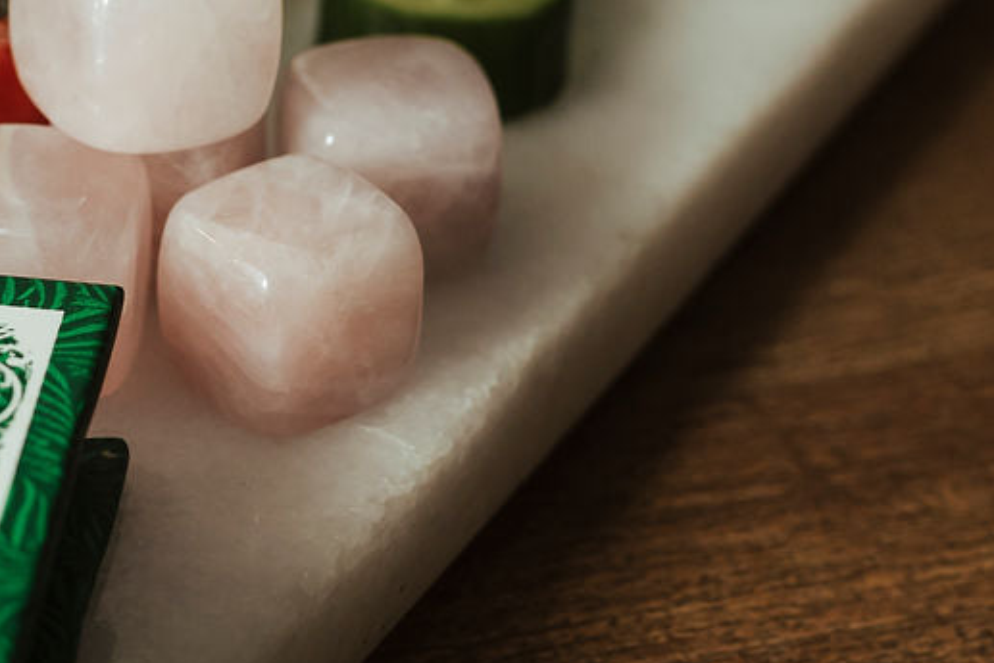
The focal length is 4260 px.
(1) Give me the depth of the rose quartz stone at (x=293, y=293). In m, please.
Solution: 0.395 metres
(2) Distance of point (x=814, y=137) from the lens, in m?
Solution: 0.472 metres
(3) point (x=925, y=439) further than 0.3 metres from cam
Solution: Yes
